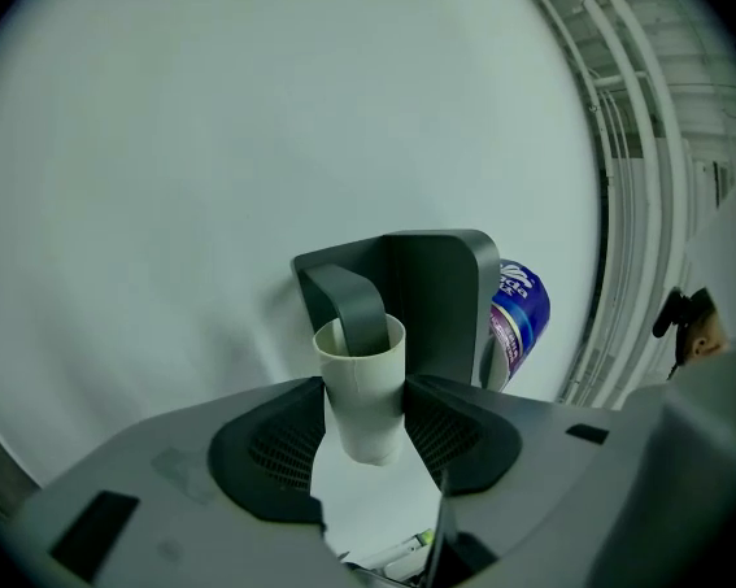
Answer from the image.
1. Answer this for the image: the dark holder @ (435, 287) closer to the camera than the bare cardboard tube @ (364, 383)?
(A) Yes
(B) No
B
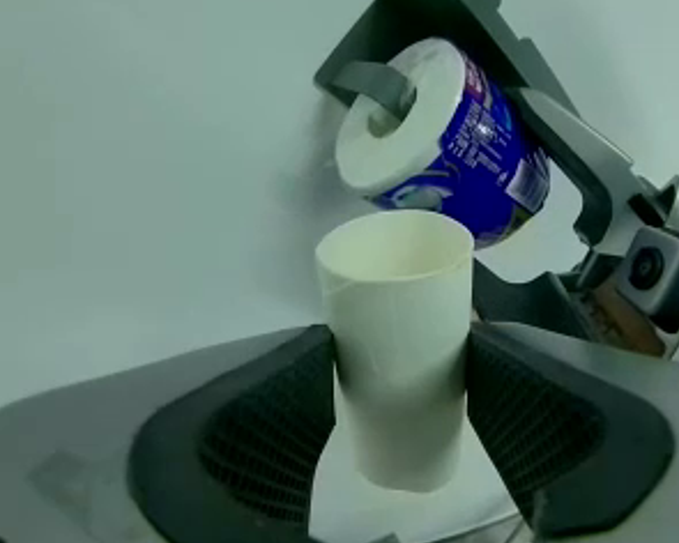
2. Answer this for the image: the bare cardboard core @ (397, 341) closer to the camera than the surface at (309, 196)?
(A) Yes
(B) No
A
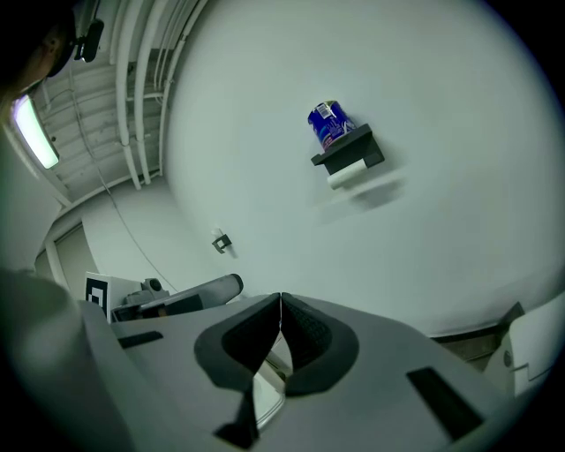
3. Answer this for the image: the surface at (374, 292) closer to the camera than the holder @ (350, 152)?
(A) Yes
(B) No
B
